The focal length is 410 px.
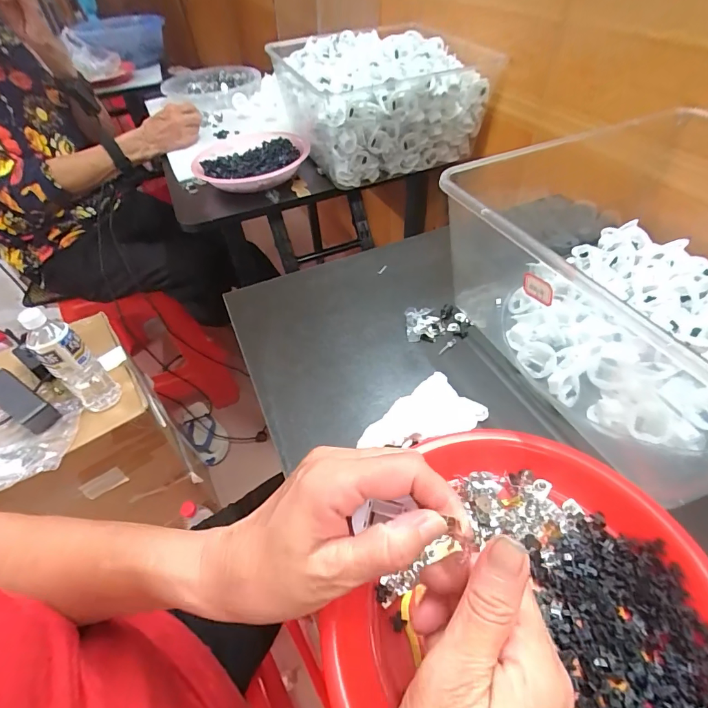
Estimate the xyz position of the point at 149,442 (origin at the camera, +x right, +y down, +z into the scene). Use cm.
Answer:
(-38.2, 16.5, 76.1)

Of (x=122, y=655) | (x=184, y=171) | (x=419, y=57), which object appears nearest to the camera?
(x=122, y=655)

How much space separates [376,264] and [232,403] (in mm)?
873

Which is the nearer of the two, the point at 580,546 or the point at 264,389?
the point at 580,546

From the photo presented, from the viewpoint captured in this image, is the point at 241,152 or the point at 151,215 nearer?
the point at 241,152

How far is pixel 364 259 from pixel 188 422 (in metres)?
0.914

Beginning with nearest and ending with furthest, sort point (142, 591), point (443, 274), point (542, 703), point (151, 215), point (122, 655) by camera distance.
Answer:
point (542, 703) < point (142, 591) < point (122, 655) < point (443, 274) < point (151, 215)

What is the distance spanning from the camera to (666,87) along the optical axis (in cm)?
48.6

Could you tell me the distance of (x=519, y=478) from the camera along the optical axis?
1.003ft

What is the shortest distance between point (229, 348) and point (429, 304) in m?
0.849

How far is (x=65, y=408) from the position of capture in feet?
2.379

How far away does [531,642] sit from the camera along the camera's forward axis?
15.7 centimetres

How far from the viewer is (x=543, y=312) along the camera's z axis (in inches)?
16.32

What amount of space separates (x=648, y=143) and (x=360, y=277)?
13.93 inches

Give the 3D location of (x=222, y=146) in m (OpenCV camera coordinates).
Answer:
(-0.252, -0.396, 0.777)

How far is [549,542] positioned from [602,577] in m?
0.034

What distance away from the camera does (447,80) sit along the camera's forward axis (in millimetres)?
579

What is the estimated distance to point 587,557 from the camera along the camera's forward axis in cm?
26.5

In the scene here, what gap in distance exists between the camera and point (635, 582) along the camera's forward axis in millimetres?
252

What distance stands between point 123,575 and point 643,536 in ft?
1.043

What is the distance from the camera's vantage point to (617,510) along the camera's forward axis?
0.280 m

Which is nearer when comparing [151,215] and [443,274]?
[443,274]

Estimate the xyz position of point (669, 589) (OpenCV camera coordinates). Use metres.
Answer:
(0.188, 0.141, 0.243)
